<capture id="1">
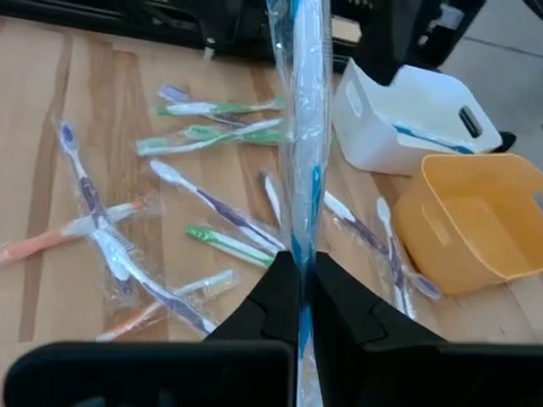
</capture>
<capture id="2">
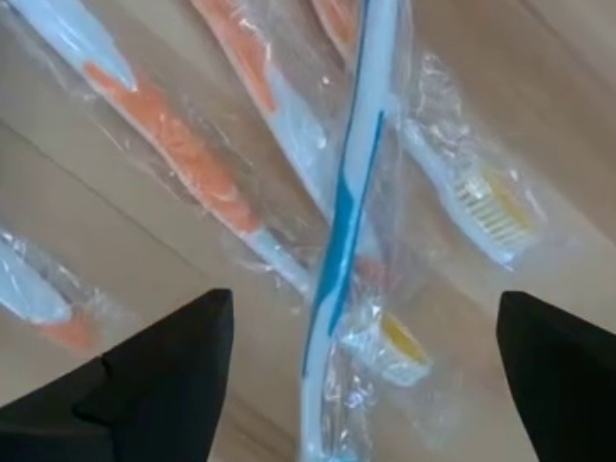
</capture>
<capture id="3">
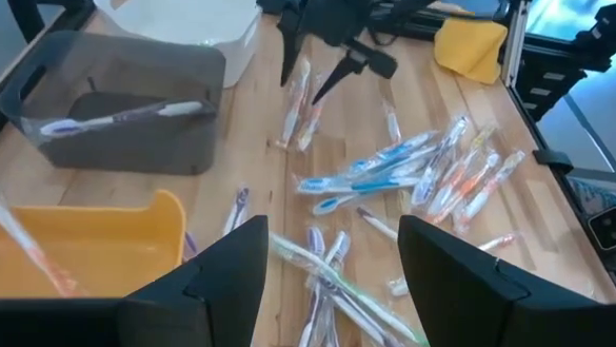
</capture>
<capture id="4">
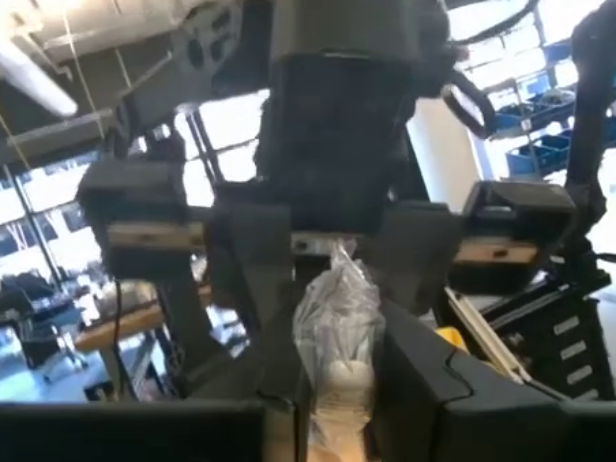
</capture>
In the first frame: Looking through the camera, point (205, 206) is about 353 millimetres away.
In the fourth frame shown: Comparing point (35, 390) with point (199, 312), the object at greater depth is point (35, 390).
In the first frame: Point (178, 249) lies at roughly 319 millimetres from the camera.
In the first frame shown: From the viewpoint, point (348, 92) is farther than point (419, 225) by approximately 86 millimetres.
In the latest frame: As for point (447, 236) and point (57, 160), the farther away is point (57, 160).
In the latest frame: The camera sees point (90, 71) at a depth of 4090 millimetres.
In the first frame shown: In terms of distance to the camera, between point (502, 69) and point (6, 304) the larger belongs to point (502, 69).
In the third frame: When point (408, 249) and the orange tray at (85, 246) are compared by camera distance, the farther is the orange tray at (85, 246).
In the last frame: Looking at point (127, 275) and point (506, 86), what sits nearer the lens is point (127, 275).
